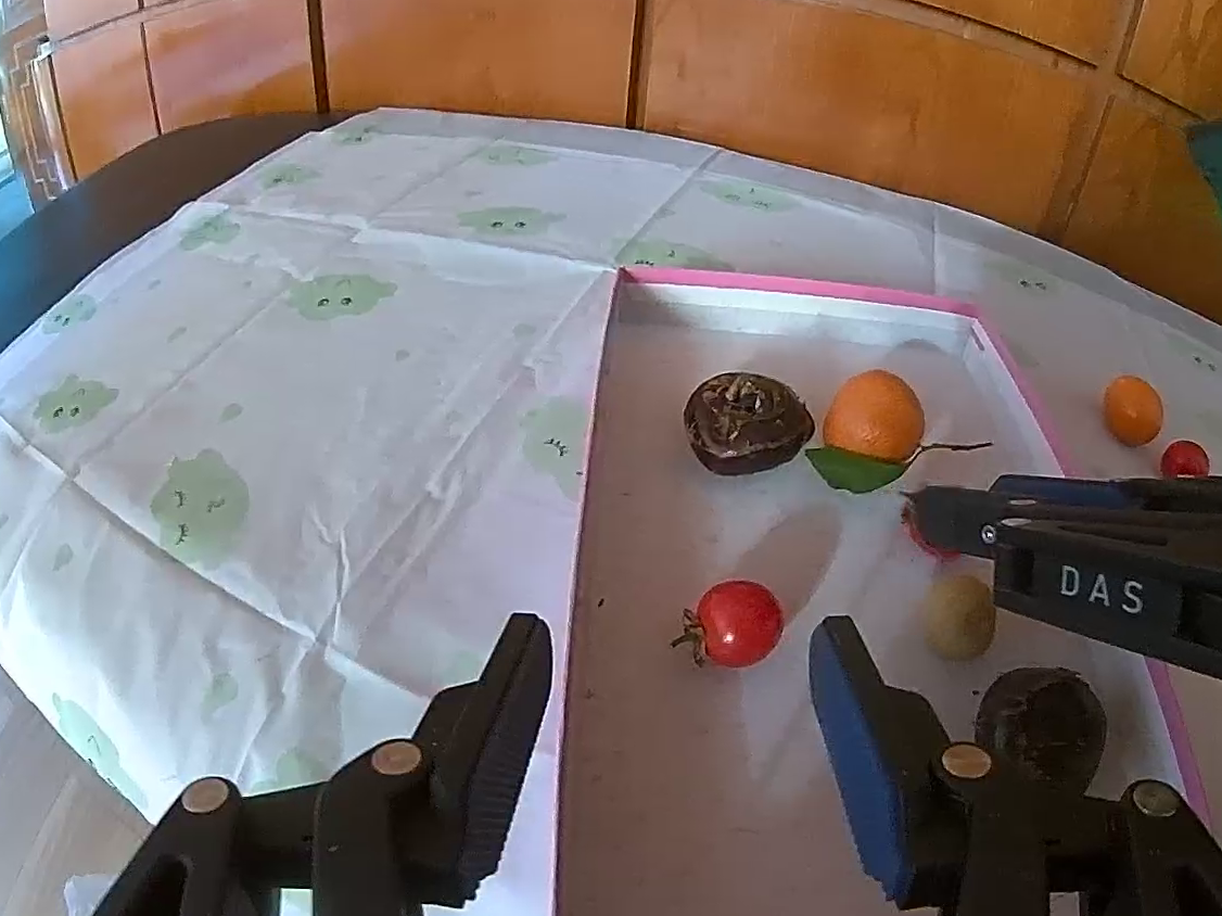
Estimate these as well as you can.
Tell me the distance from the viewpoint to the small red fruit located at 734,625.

18.6 centimeters

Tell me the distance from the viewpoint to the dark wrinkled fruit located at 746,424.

24.3 centimeters

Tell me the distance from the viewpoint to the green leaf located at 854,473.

24.8 centimeters

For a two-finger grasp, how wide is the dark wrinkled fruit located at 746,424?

4.5 centimeters

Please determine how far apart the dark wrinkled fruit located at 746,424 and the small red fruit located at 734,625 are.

8.3 centimeters

